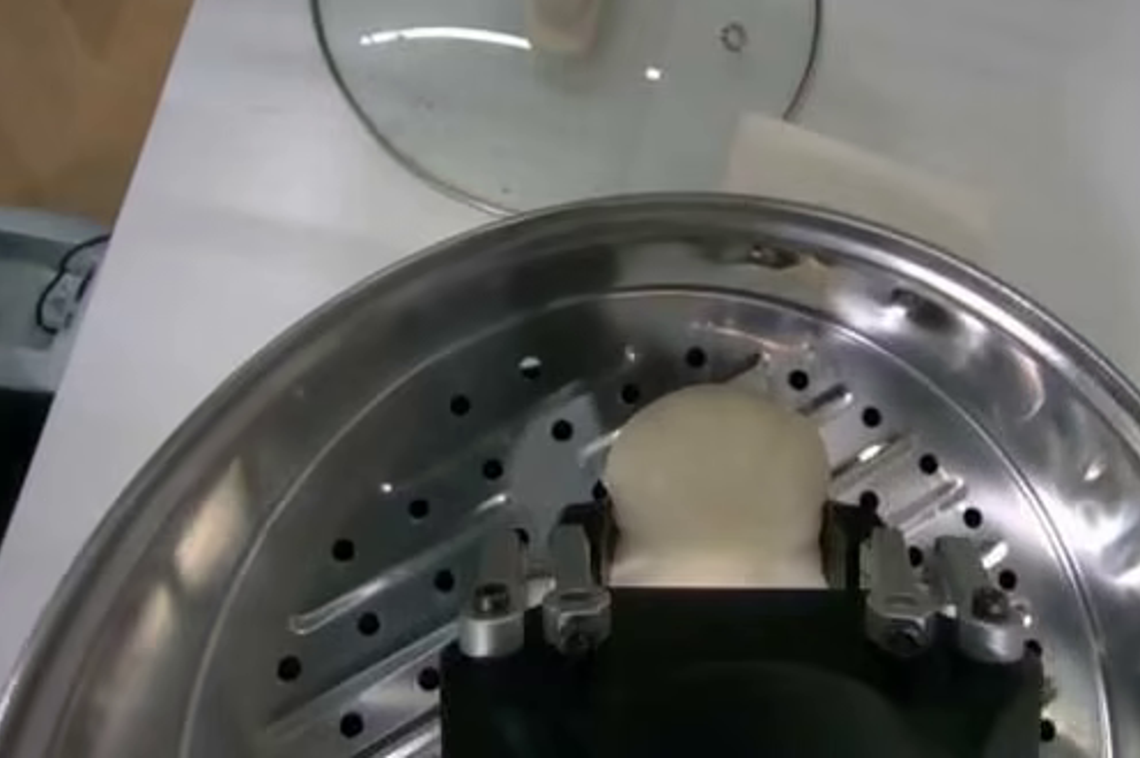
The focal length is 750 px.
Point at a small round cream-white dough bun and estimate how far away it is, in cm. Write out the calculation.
Location: (713, 492)
Opposite edges: (605, 484), (828, 484)
Size in the image = 828 - 605 = 223 px
True size ~ 6.5 cm
Depth = focal length * true size / size in the image = 750 * 6.5 / 223 = 21.9 cm
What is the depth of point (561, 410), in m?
0.243
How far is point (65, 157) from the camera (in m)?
1.126
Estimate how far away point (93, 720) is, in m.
0.166
